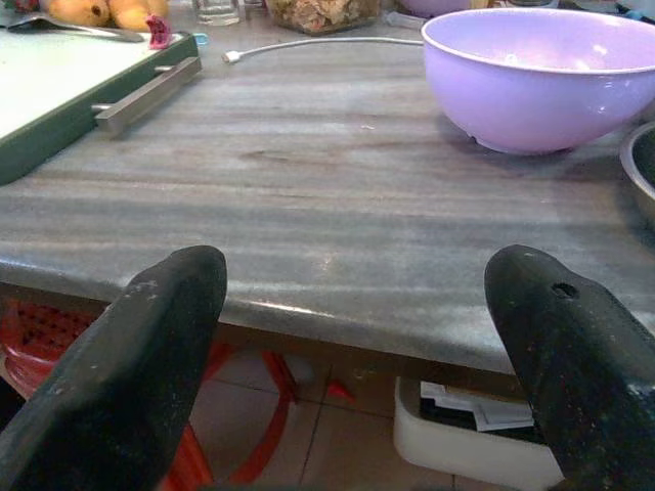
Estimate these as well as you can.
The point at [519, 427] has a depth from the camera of 0.607 m.
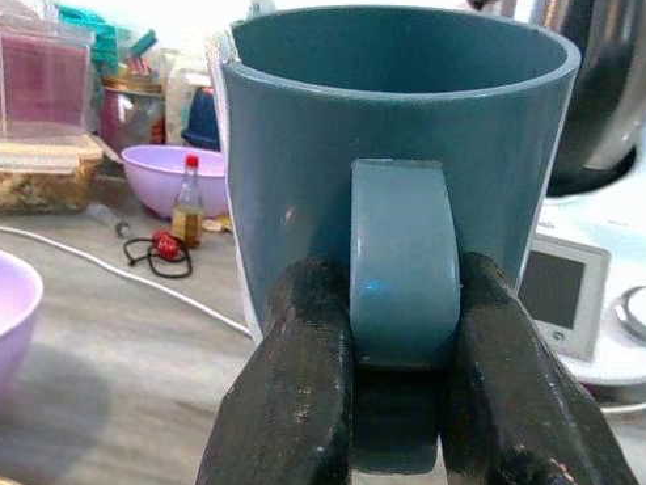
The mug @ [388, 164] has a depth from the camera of 0.083 m.
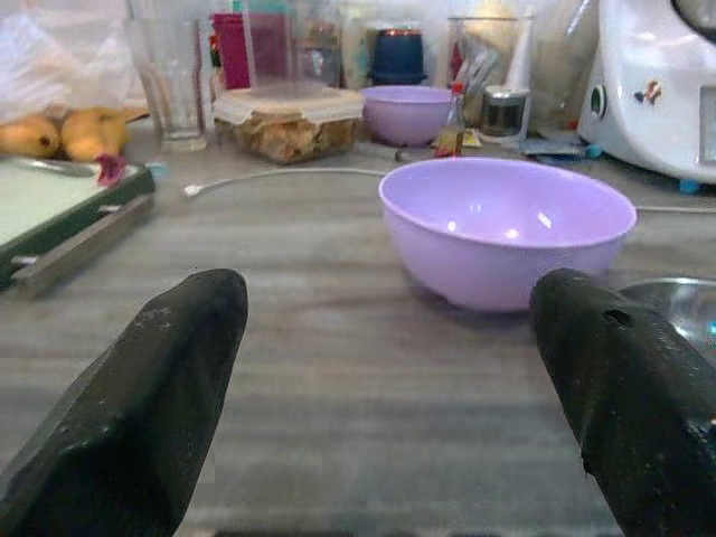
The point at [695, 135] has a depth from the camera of 0.437 m.
